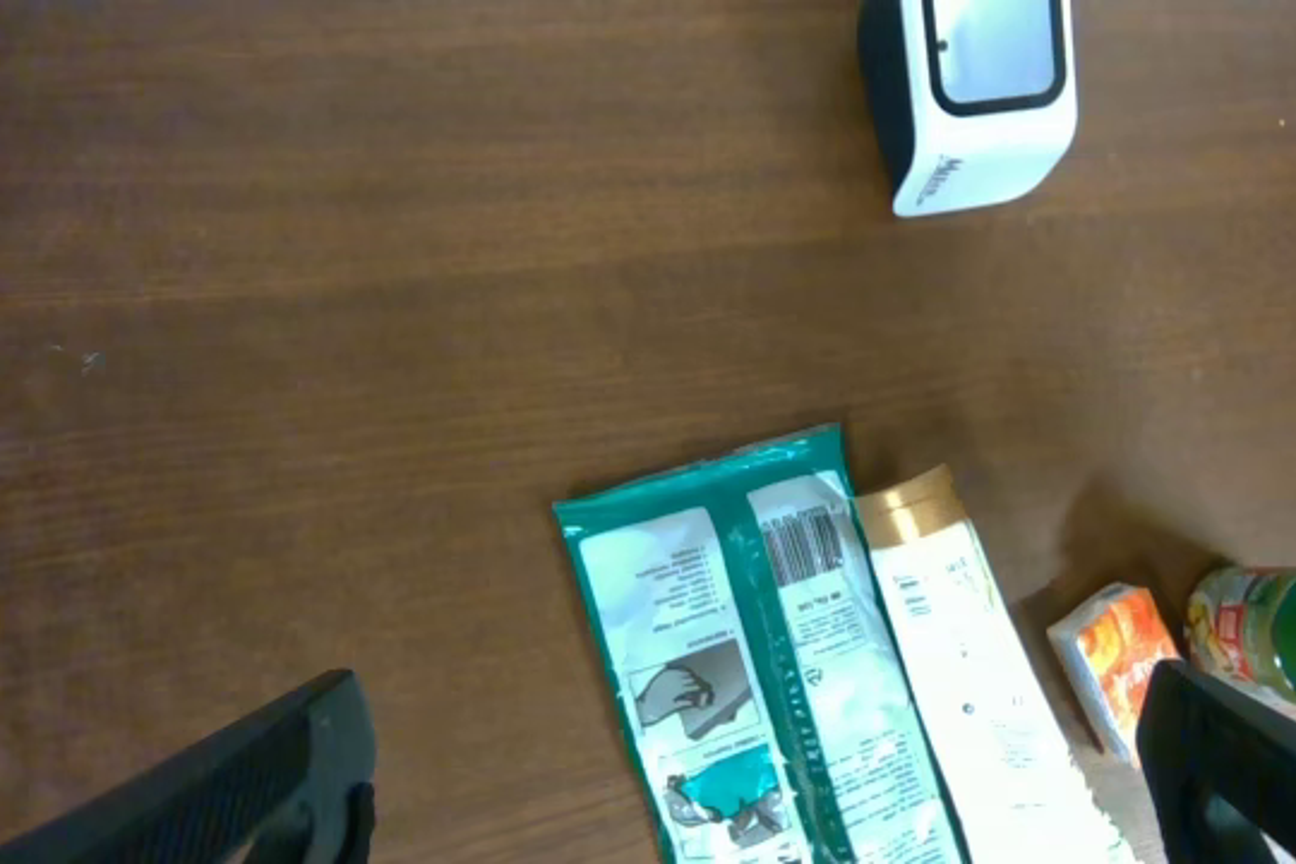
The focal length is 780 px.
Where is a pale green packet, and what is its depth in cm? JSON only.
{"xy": [771, 730], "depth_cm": 35.2}
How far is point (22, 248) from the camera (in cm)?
33.4
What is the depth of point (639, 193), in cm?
39.7
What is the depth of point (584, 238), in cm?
38.8
